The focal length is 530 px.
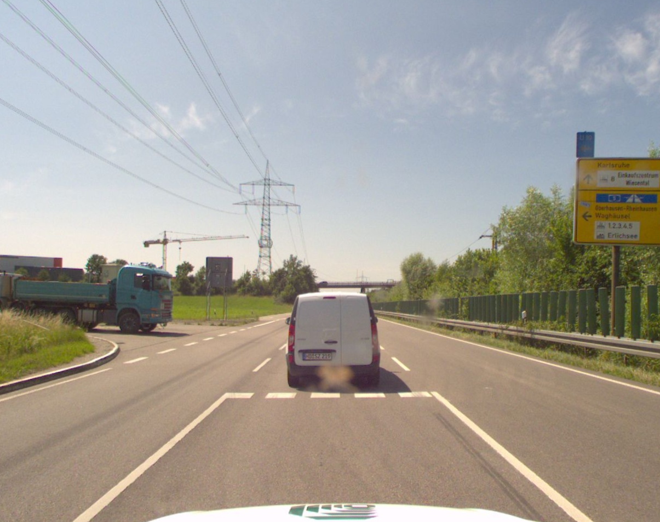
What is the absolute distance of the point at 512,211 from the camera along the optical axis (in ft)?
87.4

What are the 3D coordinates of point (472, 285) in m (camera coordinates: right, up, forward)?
(9.42, -1.70, 35.23)

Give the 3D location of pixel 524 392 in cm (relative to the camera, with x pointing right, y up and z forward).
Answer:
(332, -223, 895)

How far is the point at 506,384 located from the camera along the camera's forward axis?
979cm

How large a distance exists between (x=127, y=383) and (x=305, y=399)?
4.14 metres

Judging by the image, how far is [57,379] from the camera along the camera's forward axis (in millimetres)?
11176

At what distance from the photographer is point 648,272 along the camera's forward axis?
1806 centimetres

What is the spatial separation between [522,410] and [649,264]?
1281 centimetres

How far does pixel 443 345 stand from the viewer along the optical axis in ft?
64.3

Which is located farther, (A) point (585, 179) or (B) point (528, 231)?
(B) point (528, 231)

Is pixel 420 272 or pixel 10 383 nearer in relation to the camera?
pixel 10 383

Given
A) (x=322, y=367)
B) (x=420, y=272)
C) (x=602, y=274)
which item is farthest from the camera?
(x=420, y=272)

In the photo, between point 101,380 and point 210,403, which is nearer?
point 210,403

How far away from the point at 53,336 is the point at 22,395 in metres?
8.47

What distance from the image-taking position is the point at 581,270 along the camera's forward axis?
20.2m

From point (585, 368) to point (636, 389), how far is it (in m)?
3.04

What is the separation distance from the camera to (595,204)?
51.7 ft

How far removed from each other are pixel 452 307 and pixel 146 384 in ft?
73.8

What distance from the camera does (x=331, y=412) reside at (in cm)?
749

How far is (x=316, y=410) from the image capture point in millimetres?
7466

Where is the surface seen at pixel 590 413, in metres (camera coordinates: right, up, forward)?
(3.57, -2.09, 7.22)

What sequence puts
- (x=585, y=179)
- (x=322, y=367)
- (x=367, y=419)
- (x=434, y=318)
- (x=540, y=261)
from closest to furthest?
(x=367, y=419), (x=322, y=367), (x=585, y=179), (x=540, y=261), (x=434, y=318)

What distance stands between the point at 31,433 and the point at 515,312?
57.0 ft
